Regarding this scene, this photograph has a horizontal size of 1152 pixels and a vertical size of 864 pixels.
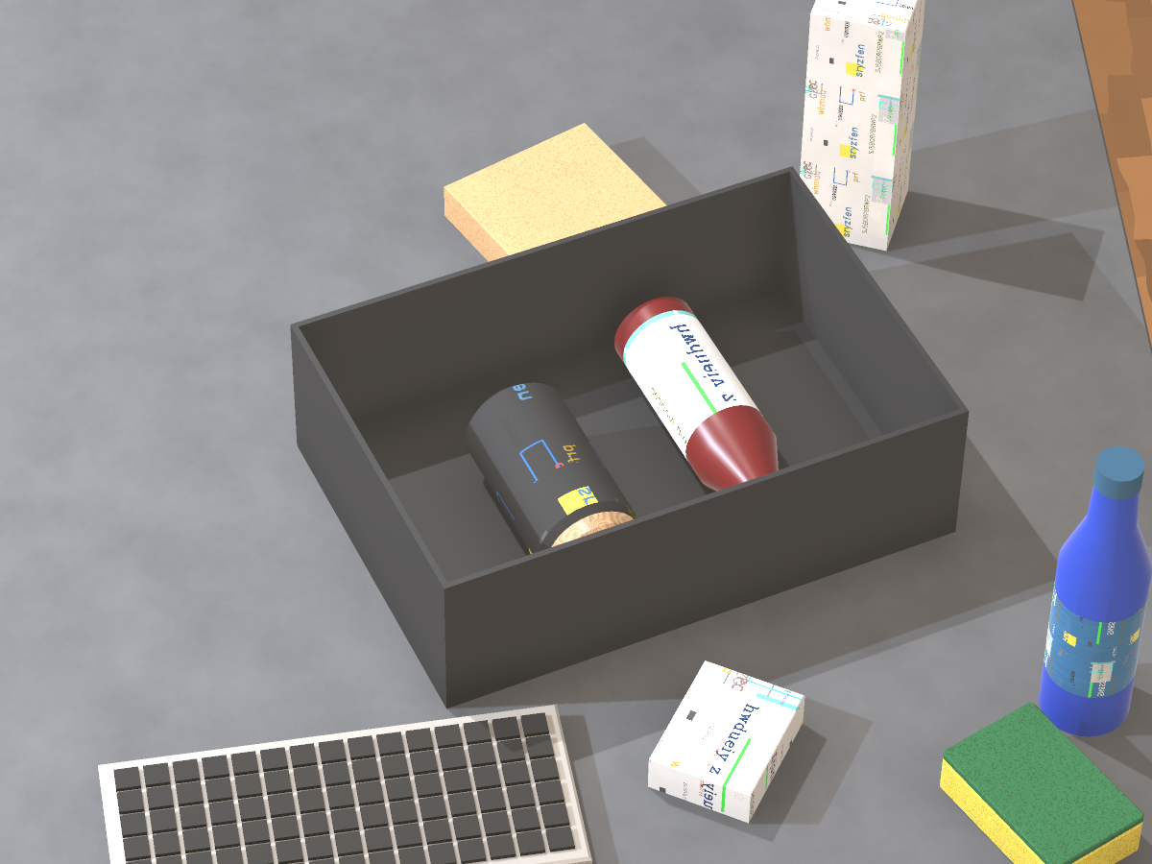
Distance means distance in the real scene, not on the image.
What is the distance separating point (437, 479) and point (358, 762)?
266 mm

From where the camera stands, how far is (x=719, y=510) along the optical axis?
2.757m

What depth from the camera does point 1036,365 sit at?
118.02 inches

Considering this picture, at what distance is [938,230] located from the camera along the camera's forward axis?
3.091 m

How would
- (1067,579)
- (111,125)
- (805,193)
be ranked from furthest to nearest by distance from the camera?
(111,125) → (805,193) → (1067,579)

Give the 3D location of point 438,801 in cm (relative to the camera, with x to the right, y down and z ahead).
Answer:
(-8.8, 23.6, 270.2)

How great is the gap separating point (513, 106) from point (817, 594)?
1.736 feet

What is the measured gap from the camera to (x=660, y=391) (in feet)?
9.554

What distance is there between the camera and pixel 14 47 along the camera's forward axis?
3.219 metres

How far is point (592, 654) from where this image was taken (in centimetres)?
280.5

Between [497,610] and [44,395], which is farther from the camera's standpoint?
[44,395]

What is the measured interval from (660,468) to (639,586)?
0.165 m

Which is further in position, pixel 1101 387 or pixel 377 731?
pixel 1101 387

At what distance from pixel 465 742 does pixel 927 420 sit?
1.226 ft

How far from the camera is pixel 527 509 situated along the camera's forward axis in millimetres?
2819

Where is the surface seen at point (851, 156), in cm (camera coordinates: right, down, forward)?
(19.7, -19.7, 301.9)

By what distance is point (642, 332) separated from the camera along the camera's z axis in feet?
9.634
